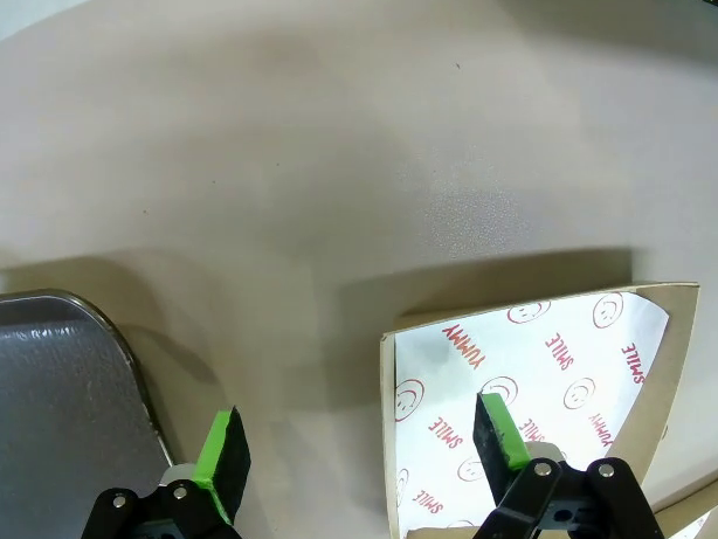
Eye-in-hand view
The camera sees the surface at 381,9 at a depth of 12 cm.
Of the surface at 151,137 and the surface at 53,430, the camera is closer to the surface at 151,137.
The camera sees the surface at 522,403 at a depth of 17 cm.
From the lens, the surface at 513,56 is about 13 cm away.
